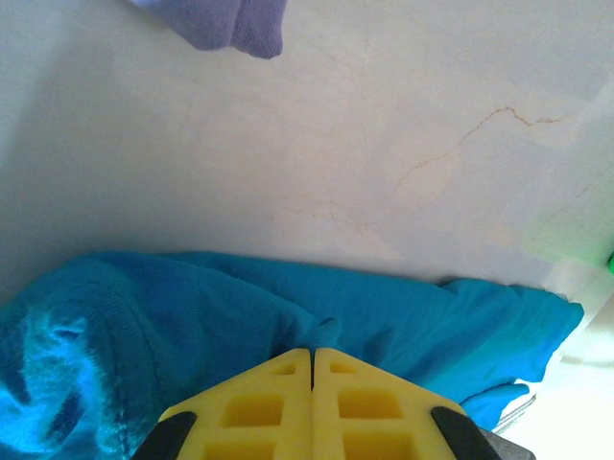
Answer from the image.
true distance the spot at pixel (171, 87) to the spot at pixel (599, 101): 25.8cm
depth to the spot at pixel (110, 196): 9.3cm
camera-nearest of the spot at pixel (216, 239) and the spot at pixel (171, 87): the spot at pixel (171, 87)
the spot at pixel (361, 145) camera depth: 13.3cm
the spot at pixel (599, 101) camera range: 22.9cm
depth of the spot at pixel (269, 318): 11.5cm
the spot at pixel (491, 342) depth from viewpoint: 31.8cm
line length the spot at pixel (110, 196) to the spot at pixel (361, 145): 8.1cm
